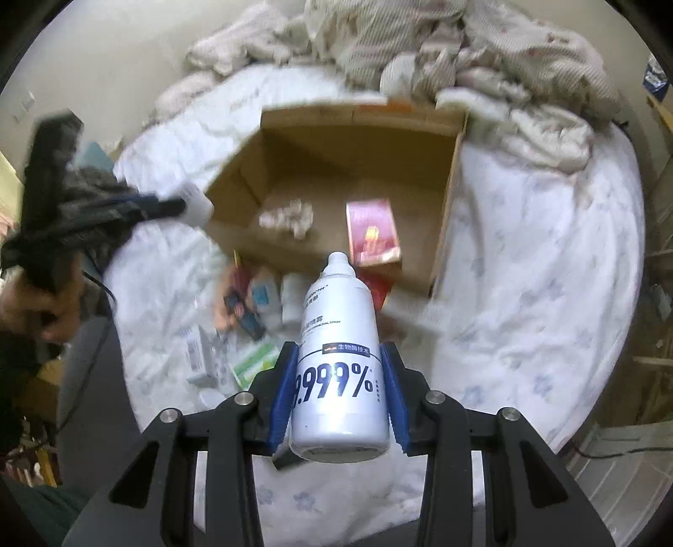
From the viewpoint of this shot, is the spot at pixel column 482, row 112 under 60 cm away? Return a boolean.
=> true
The spot at pixel column 150, row 267 is less than 30 cm from camera, true? Return a boolean.
=> false
Please report the distance between the lens and the spot at pixel column 528, row 256. [cm] Number only.
=> 24.8
what depth is the spot at pixel column 160, row 234 at
[cm] Number only.
=> 43.1
What distance is the spot at pixel column 488, row 89 from the camera at in cm? Number only.
=> 33.5
What's the depth of the spot at pixel column 488, row 107 in this frame in cm? Number only.
=> 30.2
depth of the spot at pixel column 215, row 96
[cm] Number only.
=> 83.8
Give the 3D distance separating the spot at pixel column 215, row 96 and the spot at pixel column 488, row 107. [cm] Number only.
=> 109.2
